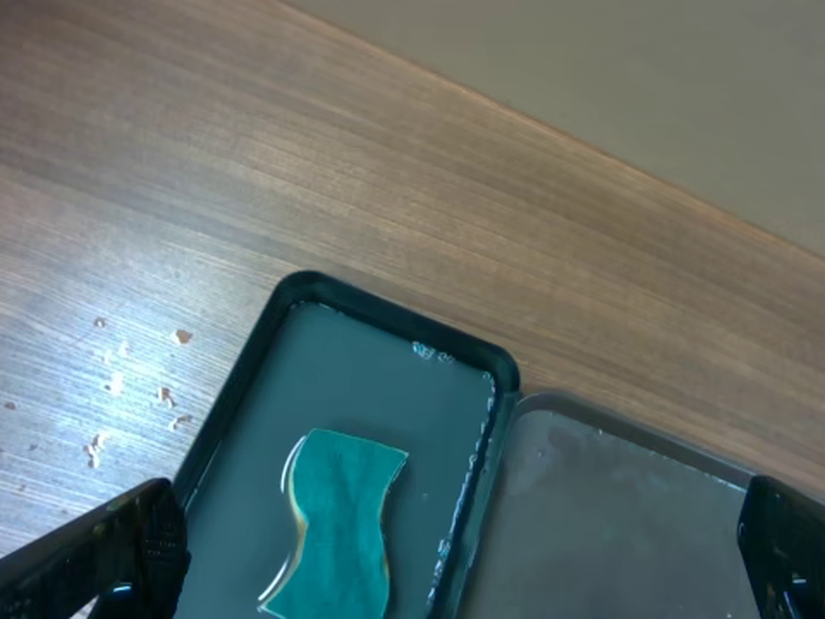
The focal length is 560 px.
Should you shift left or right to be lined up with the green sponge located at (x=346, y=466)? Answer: left
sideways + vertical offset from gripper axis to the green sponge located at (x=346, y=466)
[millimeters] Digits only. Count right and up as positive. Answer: -76, -181
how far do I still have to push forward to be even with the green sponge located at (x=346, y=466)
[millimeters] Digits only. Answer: 212
